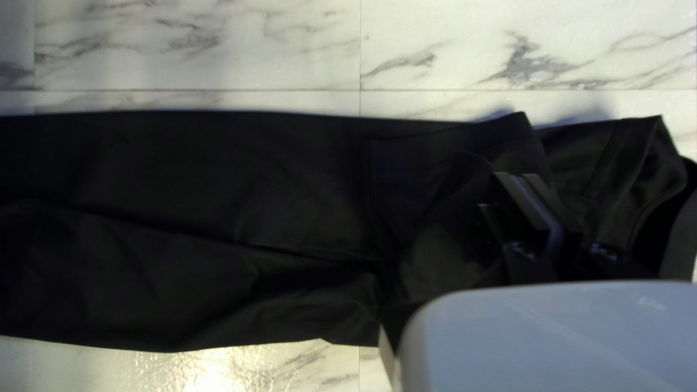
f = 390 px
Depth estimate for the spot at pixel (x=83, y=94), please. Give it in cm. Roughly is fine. 37 cm
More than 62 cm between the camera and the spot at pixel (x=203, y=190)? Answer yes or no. no
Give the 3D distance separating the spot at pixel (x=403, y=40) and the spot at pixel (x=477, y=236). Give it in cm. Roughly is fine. 27 cm
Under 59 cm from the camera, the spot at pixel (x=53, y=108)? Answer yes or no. yes
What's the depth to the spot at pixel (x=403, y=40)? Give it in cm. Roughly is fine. 36 cm
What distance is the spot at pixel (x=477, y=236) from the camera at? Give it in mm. 145 mm
